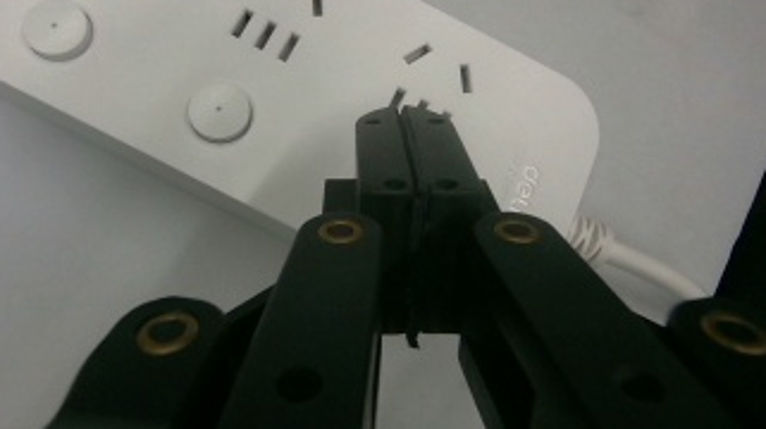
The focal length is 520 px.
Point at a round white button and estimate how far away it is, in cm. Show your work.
Position in the image: (220, 110)
Edges: (189, 113), (251, 113)
Size in the image = 251 - 189 = 62 px
Actual size ≈ 1.4 cm
Distance from the camera = focal length · actual size / size in the image = 520 · 1.4 / 62 = 11.7 cm
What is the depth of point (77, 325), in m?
0.136
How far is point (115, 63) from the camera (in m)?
0.120
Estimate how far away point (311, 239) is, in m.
0.074
